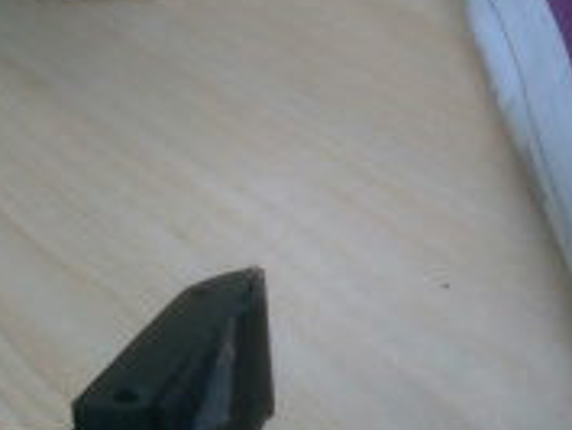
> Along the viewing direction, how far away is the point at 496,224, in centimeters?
15.6 centimeters
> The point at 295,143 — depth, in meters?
0.187 meters
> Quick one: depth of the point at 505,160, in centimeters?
16.7 centimeters
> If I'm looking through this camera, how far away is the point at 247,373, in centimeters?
8.9 centimeters
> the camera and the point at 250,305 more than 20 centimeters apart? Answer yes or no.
no
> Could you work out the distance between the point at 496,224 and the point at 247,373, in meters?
0.087 meters
